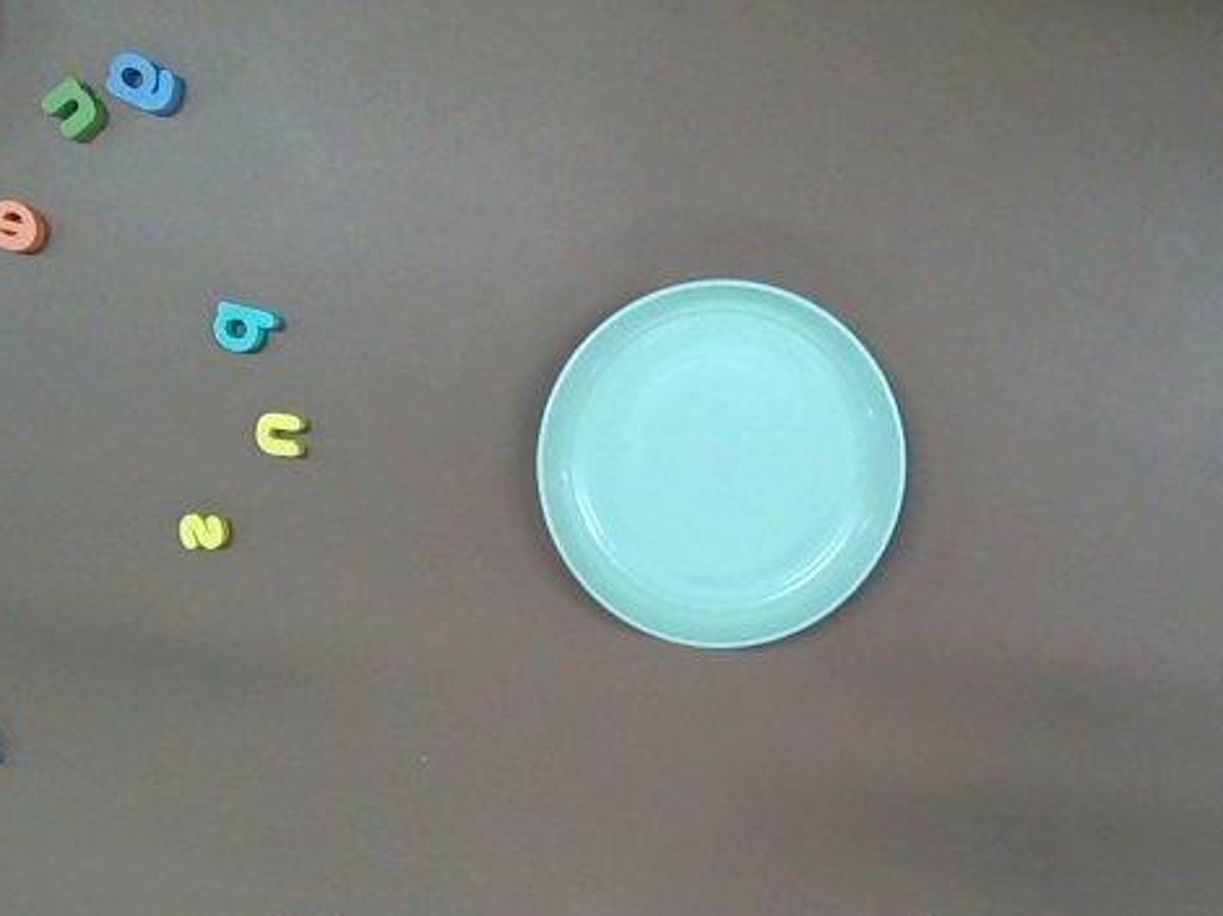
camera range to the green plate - 56.5 cm.
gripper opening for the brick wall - Brick wall not found.
